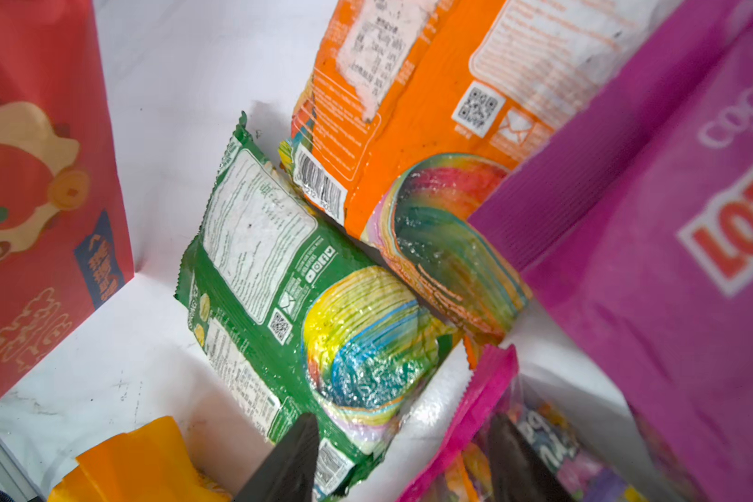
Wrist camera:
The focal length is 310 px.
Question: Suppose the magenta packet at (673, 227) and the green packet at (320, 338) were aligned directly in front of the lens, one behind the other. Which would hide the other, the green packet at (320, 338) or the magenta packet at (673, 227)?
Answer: the magenta packet

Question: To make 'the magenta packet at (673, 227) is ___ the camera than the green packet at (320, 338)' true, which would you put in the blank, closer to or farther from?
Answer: closer to

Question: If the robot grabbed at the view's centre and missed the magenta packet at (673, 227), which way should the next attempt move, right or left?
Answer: right

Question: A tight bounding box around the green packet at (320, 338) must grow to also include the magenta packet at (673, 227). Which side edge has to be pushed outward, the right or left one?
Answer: right

